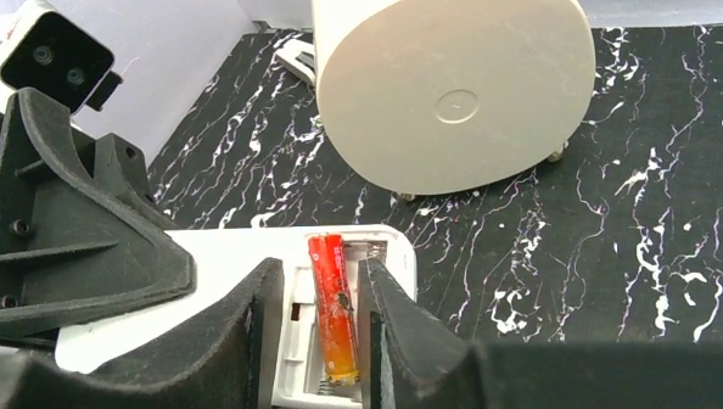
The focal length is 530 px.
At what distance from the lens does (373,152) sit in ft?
1.583

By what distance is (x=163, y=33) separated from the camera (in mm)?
797

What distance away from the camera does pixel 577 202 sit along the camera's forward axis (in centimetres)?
50.6

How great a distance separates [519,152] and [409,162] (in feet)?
0.339

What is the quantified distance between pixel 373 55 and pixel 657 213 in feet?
0.950

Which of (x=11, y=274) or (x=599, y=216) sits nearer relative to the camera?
(x=11, y=274)

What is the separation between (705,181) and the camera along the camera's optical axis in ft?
1.552

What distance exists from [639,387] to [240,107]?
800 millimetres

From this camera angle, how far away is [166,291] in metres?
0.169

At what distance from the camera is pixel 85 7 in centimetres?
68.9

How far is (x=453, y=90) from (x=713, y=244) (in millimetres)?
250

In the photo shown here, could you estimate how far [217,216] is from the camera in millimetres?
672

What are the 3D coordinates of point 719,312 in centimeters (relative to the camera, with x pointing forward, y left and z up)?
(40.9, -27.5, -8.3)

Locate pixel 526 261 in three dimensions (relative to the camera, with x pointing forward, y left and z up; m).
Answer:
(0.489, -0.151, -0.052)

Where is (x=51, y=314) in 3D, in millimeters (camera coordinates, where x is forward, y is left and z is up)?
(172, 104, -37)

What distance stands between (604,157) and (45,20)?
1.576 feet

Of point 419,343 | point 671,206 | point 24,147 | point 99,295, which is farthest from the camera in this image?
point 671,206

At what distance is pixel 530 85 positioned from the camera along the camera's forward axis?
435mm

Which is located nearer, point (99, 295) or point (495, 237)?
point (99, 295)

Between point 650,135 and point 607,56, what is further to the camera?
point 607,56

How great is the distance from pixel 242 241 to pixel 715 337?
39.1cm

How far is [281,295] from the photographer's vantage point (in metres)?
0.147

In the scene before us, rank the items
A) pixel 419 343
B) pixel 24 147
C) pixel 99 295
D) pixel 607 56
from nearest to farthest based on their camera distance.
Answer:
pixel 419 343
pixel 99 295
pixel 24 147
pixel 607 56
